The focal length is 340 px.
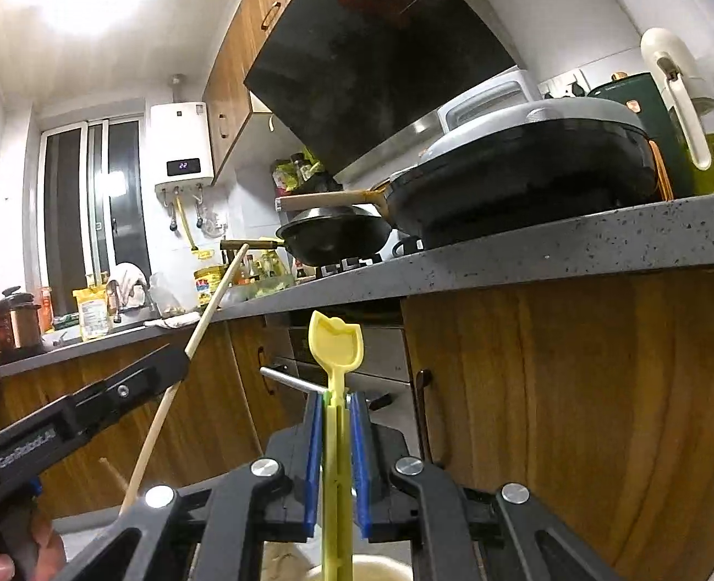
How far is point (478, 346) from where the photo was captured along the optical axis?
333 mm

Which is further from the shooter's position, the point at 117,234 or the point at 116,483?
the point at 117,234

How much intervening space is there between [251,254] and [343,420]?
1566mm

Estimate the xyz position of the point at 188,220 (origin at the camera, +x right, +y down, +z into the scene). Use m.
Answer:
(-0.936, -0.414, 1.712)

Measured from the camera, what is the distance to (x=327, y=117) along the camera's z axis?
1.108 metres

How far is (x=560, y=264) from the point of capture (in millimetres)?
221

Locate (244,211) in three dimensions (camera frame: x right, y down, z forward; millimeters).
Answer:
(-586, -427, 1691)

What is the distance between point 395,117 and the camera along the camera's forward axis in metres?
0.976

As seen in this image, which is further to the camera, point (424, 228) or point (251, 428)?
point (251, 428)

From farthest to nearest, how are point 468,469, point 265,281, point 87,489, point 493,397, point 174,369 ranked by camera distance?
point 265,281 > point 87,489 > point 468,469 > point 493,397 > point 174,369

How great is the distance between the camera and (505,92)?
0.970ft

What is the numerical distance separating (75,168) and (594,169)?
93.55 inches

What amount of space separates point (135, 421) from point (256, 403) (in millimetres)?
511

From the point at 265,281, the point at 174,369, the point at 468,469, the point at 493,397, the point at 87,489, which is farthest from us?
the point at 265,281

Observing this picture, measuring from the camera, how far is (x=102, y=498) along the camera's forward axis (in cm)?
88.4

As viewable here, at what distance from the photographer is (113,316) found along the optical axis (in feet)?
4.548

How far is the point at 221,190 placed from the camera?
5.977ft

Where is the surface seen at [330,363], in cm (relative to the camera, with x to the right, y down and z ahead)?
(-1.0, 2.8, 12.9)

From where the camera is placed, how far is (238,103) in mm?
1258

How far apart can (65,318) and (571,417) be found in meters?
2.055

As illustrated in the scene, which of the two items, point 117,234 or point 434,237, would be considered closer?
point 434,237

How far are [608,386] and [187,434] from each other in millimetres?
1383

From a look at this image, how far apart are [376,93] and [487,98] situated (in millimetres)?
745
